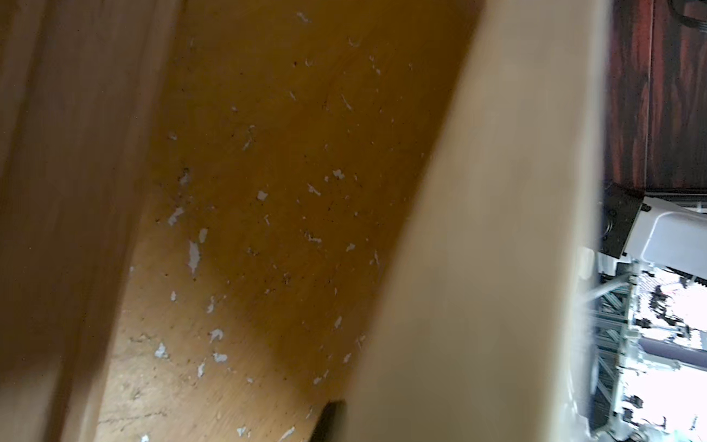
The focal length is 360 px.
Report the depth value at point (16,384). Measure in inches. I'd estimate 5.3 in.
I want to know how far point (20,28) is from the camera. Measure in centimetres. Roughly 12.9 cm.
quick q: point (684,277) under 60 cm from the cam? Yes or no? yes
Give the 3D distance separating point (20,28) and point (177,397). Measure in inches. Approximately 6.0 in.
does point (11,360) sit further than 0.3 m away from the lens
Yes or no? no
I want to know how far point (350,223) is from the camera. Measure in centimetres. Somewhere near 26.7 cm.
